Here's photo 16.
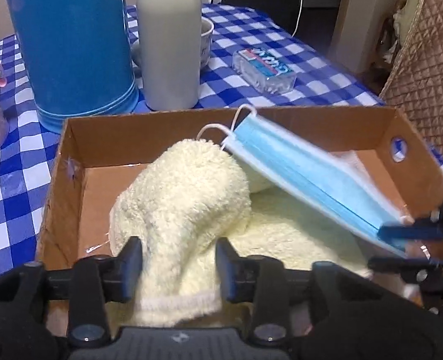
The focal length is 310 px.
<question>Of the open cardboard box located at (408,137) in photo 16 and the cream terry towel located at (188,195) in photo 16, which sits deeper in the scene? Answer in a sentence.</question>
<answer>Comparing how far the open cardboard box located at (408,137) in photo 16 and the cream terry towel located at (188,195) in photo 16 are from the camera, the farther is the open cardboard box.</answer>
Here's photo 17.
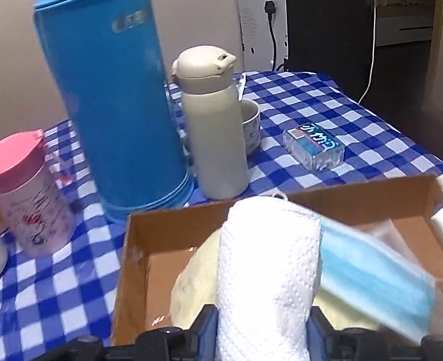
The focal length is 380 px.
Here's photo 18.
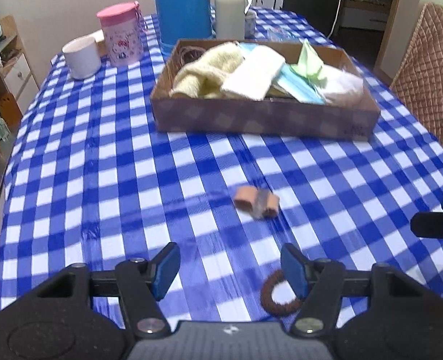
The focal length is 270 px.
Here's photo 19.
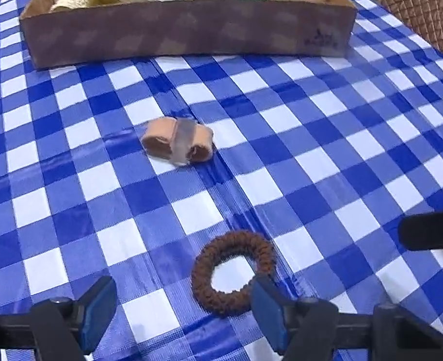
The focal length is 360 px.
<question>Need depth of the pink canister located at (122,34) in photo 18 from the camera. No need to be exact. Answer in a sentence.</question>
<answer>The distance between the lens and the pink canister located at (122,34) in photo 18 is 503 millimeters.</answer>
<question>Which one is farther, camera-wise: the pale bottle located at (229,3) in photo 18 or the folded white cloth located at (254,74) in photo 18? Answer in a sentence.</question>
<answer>Checking the pale bottle located at (229,3) in photo 18 against the folded white cloth located at (254,74) in photo 18, the farther from the camera turns out to be the pale bottle.</answer>
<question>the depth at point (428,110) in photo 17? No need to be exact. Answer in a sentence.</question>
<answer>Looking through the camera, point (428,110) in photo 17 is about 2024 millimeters away.</answer>
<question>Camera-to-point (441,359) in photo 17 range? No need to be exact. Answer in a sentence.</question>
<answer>The range from the camera to point (441,359) in photo 17 is 70 millimeters.</answer>
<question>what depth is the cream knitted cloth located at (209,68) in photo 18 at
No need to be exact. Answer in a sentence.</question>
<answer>The camera sees the cream knitted cloth located at (209,68) in photo 18 at a depth of 379 millimeters.</answer>
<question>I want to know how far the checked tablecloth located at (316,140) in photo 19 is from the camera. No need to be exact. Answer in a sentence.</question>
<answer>The estimated depth of the checked tablecloth located at (316,140) in photo 19 from the camera is 297 millimeters.</answer>
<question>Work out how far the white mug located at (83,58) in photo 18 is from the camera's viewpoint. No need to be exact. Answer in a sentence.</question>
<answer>The camera is separated from the white mug located at (83,58) in photo 18 by 503 millimeters.</answer>
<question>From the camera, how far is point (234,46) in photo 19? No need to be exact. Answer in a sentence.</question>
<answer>In camera coordinates, point (234,46) in photo 19 has a depth of 352 millimeters.</answer>
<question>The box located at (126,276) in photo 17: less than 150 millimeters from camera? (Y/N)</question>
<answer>N</answer>
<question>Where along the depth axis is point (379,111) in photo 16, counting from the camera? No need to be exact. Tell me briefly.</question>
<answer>The depth at point (379,111) in photo 16 is 296 millimeters.</answer>
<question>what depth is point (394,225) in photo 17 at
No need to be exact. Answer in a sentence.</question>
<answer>In camera coordinates, point (394,225) in photo 17 has a depth of 400 millimeters.</answer>
